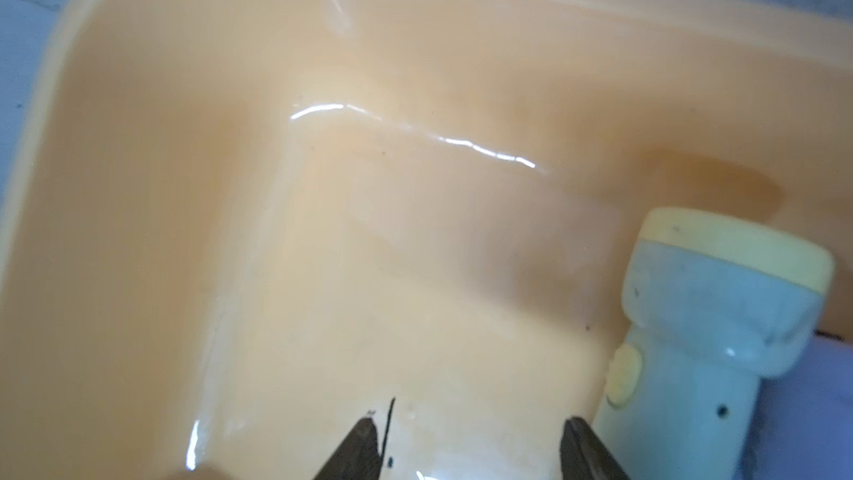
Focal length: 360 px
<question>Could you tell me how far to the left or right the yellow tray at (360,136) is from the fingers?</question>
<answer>Close to 4.8 cm left.</answer>
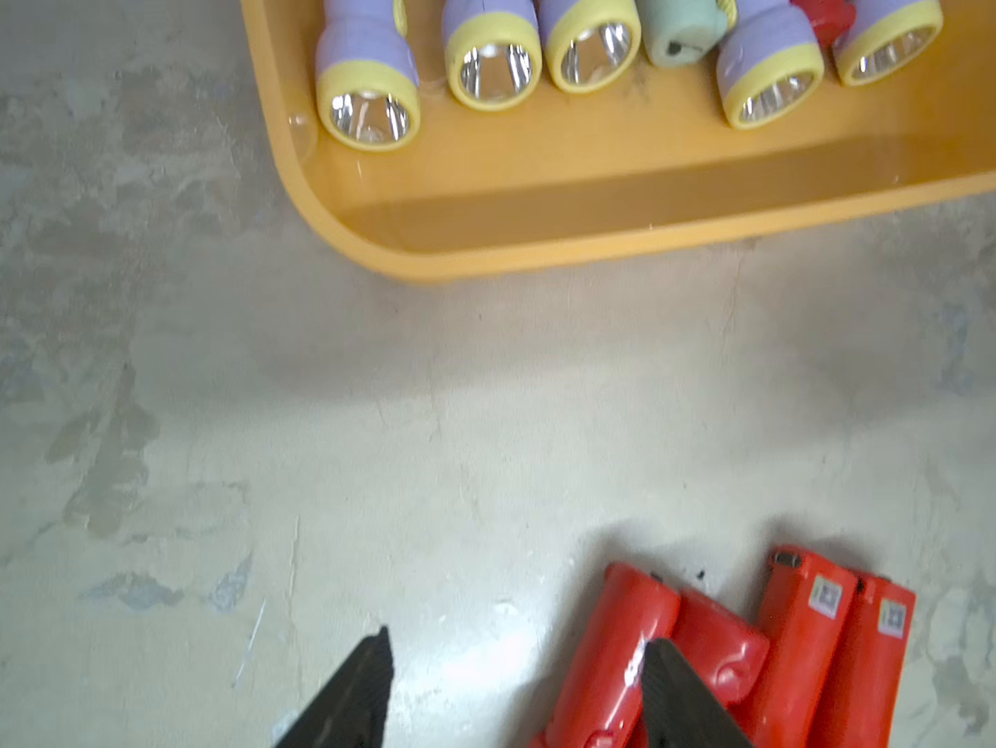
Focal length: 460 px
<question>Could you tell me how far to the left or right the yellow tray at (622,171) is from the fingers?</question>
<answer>Close to 5.4 cm right.</answer>
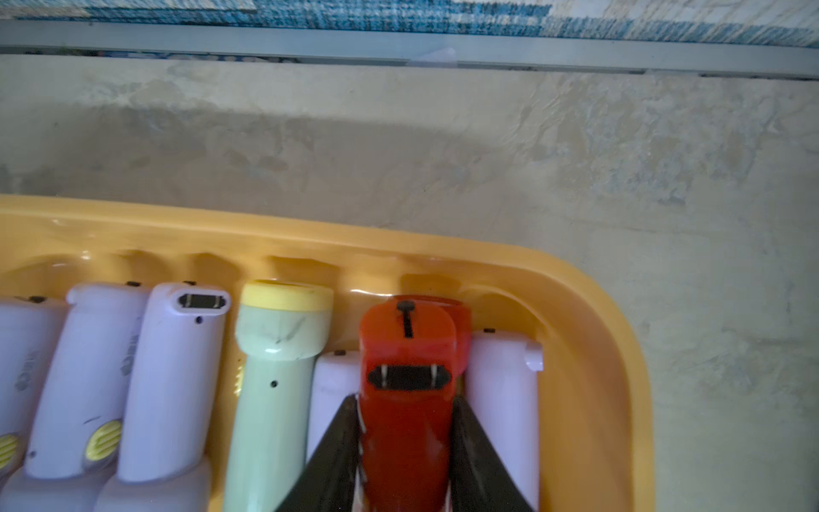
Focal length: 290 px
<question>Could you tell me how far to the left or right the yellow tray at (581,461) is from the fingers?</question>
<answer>Close to 8.0 cm right.</answer>
